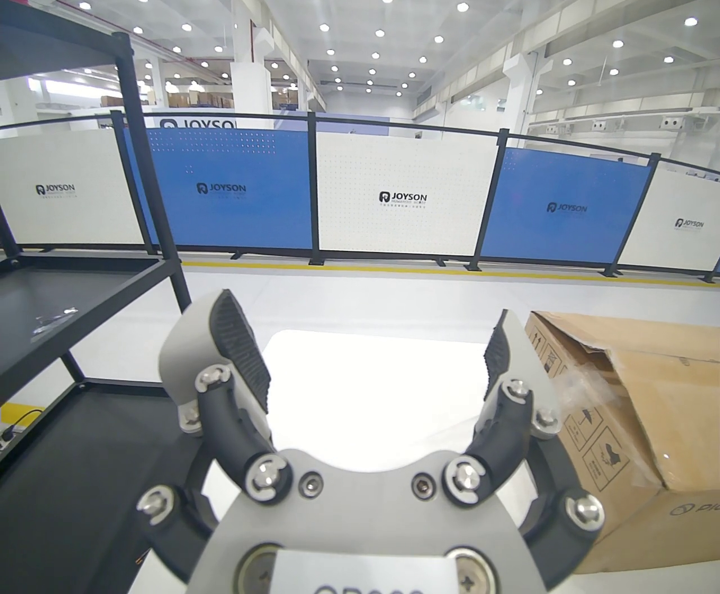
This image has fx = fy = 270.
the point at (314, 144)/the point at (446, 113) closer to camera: The point at (314, 144)
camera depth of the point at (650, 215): 231 cm
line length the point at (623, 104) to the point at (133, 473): 725 cm
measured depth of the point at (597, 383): 24 cm
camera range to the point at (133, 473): 48 cm
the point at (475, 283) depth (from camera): 225 cm
